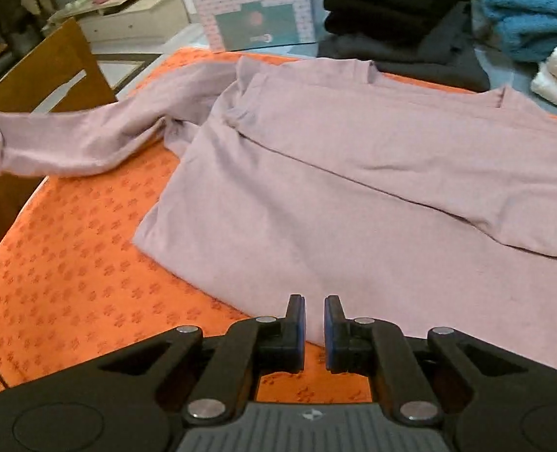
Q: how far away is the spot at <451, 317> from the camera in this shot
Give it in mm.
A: 217
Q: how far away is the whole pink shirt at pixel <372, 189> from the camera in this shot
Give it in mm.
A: 290
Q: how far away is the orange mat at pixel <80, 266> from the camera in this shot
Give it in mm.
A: 324
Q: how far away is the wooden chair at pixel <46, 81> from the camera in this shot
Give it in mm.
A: 534
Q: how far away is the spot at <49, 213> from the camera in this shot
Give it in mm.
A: 382
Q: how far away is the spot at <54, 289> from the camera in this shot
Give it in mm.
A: 316
